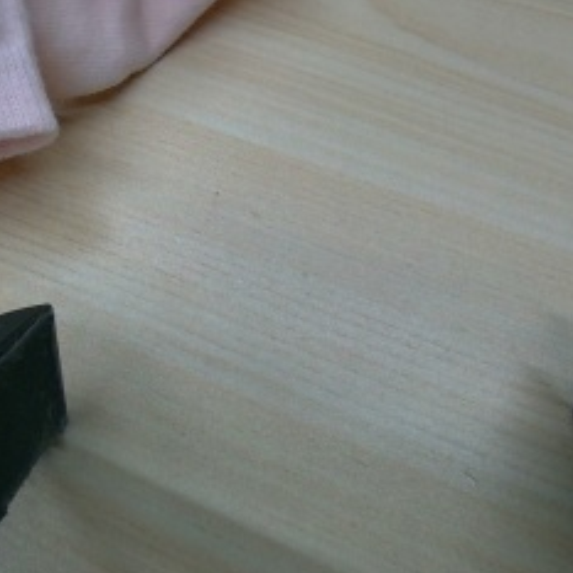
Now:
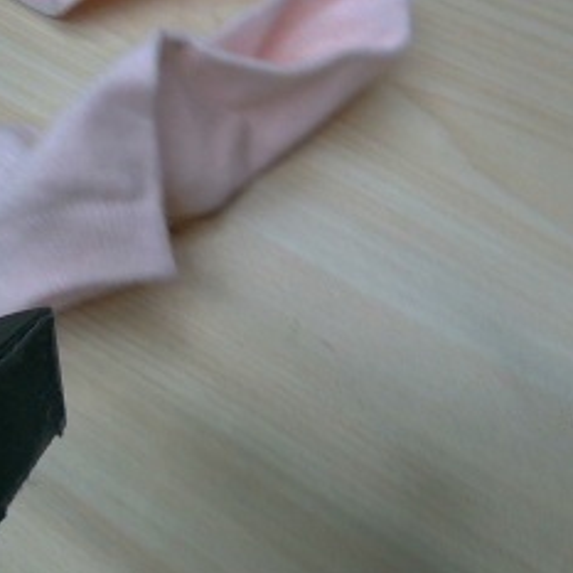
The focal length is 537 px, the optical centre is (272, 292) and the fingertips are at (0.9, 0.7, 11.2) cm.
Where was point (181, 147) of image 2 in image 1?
[56, 2]
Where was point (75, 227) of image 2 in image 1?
out of view
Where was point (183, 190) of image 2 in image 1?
[63, 53]
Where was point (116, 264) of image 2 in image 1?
out of view
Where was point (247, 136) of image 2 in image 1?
[139, 3]
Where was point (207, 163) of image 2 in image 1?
[93, 25]
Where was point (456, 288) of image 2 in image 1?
[398, 142]
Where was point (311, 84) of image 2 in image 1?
out of view
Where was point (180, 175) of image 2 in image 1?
[58, 35]
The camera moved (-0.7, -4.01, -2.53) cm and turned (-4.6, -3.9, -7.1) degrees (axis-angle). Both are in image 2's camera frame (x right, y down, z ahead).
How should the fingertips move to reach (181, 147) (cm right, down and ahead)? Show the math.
In image 1: (56, 2)
Lens distortion: small
Without the rotation = (56, 2) rotated by (4.6, 3.9, 7.1) degrees = (129, -72)
Disparity in y = -72 - 147 = -219 px
Pixels from centre = -72 - 292 = -364 px
Depth = (focal length * move down - pixels from centre * move ahead) / disparity = (537 * (-4.01) - (-364) * (-2.53)) / (-219) = (-2153.37 - 920.92) / (-219) = -3074.29 / (-219) = 14.0 cm
Right of the camera = (x - centre x) * depth / focal length = (181 - 272) * 14.0 / 537 = -2.4 cm
Down from the camera = (y - centre y) * depth / focal length = (147 - 292) * 14.0 / 537 = -3.8 cm
From the fingertips = (right, down, depth) - fingertips = (-2.4, -3.8, 14.0) - (0.9, 0.7, 11.2) = (-3.3, -4.5, 2.8) cm
Is that point where the fingertips would close? no
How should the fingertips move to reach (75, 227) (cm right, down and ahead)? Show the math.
In image 1: out of view, so can't triangulate
Depth by eye: about 12.6 cm
Right of the camera = (x - centre x) * depth / focal length = (75 - 272) * 12.6 / 537 = -4.6 cm
Down from the camera = (y - centre y) * depth / focal length = (227 - 292) * 12.6 / 537 = -1.5 cm
From the fingertips = (right, down, depth) - fingertips = (-4.6, -1.5, 12.6) - (0.9, 0.7, 11.2) = (-5.5, -2.2, 1.4) cm
Is that point where the fingertips would close? no
